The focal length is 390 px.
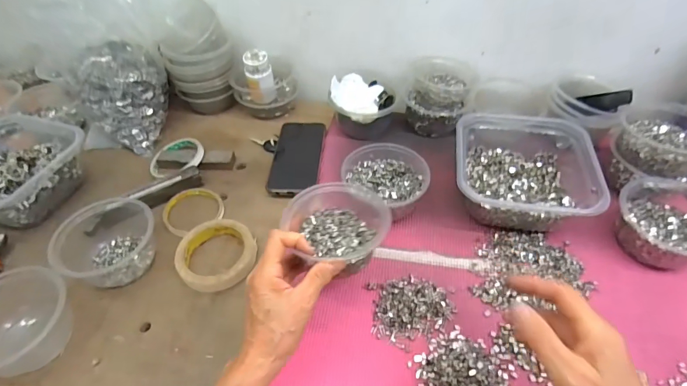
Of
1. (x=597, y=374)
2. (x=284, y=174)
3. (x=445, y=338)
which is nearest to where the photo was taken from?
(x=597, y=374)

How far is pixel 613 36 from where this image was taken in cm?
59.0

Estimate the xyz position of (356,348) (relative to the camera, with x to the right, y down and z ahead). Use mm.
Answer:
(14, 168, 421)

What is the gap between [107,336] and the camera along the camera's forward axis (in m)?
0.447

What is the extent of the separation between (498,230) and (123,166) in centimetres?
60.9

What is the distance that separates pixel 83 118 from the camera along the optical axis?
717mm

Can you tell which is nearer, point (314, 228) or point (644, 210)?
point (314, 228)

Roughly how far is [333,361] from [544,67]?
0.550 meters

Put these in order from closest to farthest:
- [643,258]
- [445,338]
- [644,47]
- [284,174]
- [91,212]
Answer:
[445,338] → [643,258] → [91,212] → [644,47] → [284,174]

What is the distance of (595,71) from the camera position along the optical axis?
61.4cm

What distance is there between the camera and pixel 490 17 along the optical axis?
61.1cm

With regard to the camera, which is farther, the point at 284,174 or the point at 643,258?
the point at 284,174

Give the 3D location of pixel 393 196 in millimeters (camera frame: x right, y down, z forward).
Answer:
(64, 5, 502)

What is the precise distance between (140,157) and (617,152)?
0.726 meters

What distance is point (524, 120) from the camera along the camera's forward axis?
1.909 ft

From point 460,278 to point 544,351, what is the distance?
197 mm

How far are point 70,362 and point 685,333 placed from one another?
0.670m

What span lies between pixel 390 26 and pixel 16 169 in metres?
0.599

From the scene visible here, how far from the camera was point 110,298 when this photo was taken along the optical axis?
48.1cm

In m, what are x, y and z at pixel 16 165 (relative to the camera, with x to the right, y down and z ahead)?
(-0.465, -0.039, 0.555)

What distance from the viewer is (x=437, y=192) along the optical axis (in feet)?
1.885

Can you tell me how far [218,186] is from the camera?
604mm

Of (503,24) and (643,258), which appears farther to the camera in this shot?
(503,24)
